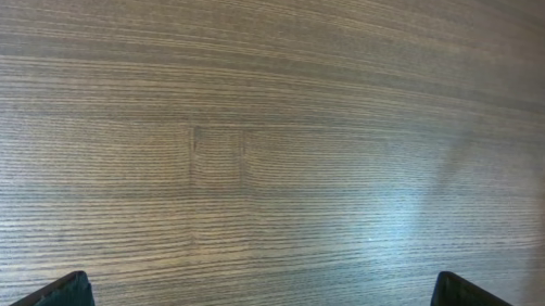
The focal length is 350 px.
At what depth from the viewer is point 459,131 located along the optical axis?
0.353 m

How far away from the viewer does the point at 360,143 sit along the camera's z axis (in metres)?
0.302

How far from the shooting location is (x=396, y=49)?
34.8 centimetres

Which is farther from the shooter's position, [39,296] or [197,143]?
[197,143]

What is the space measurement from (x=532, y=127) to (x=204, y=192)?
0.382m

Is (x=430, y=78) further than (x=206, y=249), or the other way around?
(x=430, y=78)

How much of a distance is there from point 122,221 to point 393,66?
27.4 cm

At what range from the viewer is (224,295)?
0.227 m

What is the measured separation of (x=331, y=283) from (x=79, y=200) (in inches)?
7.12

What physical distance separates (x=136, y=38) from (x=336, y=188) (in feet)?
0.608

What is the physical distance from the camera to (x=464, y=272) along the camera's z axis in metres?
0.310

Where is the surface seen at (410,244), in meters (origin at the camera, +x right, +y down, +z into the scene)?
(0.116, 0.077, 0.295)

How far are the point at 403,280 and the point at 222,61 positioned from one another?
0.226m

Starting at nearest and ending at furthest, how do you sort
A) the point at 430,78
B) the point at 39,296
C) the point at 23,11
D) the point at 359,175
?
the point at 39,296 < the point at 23,11 < the point at 359,175 < the point at 430,78

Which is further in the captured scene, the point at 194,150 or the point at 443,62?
the point at 443,62

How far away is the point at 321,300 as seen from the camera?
252mm

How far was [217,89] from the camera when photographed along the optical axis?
0.862 feet

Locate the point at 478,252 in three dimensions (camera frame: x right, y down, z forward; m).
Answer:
(0.189, 0.091, 0.322)

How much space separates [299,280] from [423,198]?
142 mm

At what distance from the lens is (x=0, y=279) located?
184 mm

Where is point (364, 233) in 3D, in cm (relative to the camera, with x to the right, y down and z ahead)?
(7.3, 6.4, 28.0)

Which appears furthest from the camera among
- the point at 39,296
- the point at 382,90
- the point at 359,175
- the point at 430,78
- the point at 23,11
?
the point at 430,78

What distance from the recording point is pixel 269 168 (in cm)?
26.3
